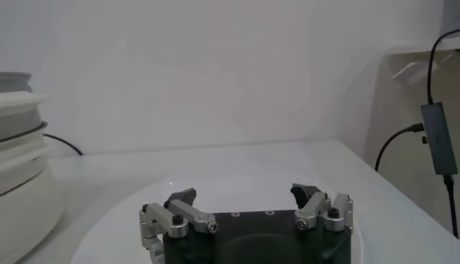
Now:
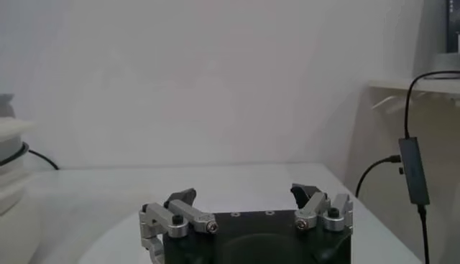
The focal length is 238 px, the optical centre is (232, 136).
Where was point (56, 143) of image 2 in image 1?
[77, 130]
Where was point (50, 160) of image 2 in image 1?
[75, 146]
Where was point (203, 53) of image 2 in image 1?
[210, 31]
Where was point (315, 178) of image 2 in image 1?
[331, 153]
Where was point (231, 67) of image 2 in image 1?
[240, 43]
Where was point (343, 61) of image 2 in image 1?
[359, 28]
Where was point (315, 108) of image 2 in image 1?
[329, 81]
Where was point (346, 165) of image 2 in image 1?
[365, 140]
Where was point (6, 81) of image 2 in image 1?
[29, 72]
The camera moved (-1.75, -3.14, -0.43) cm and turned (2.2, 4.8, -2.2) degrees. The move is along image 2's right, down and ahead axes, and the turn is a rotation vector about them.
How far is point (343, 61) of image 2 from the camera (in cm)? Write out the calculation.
In image 1: (359, 28)
Lens distortion: small
With the camera's turn undone = (359, 28) rotated by (-2.2, -4.8, 2.2) degrees = (336, 47)
Disparity in y = 47 − 61 = -14 px
Pixels from centre = 47 − 136 = -89 px
Depth = (focal length × move down − pixels from centre × move ahead) ÷ disparity = (238 × (-3.14) − (-89) × (-0.43)) ÷ (-14) = (-747.32 − 38.27) ÷ (-14) = -785.59 ÷ (-14) = 56.1 cm
